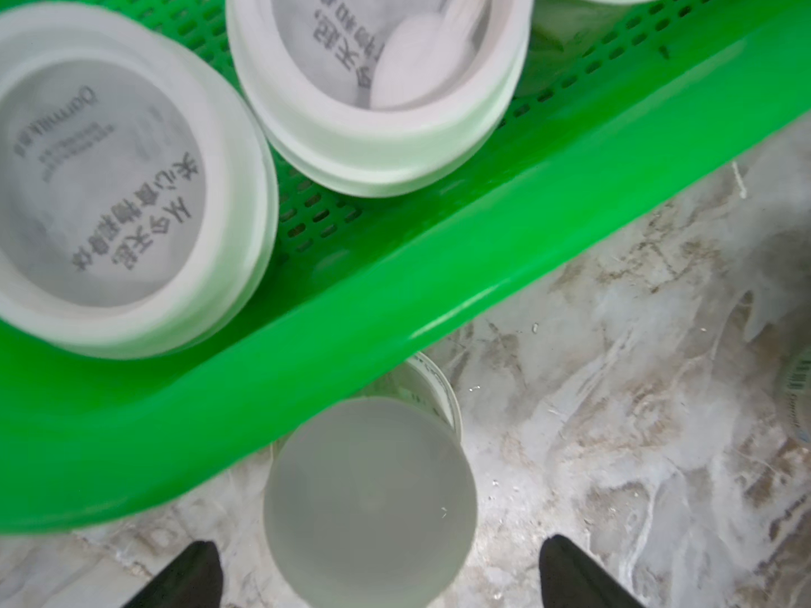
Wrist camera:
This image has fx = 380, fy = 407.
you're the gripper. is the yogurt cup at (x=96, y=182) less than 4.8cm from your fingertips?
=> No.
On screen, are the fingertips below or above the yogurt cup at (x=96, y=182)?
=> Below.
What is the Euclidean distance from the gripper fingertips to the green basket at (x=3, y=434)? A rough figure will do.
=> 8cm.
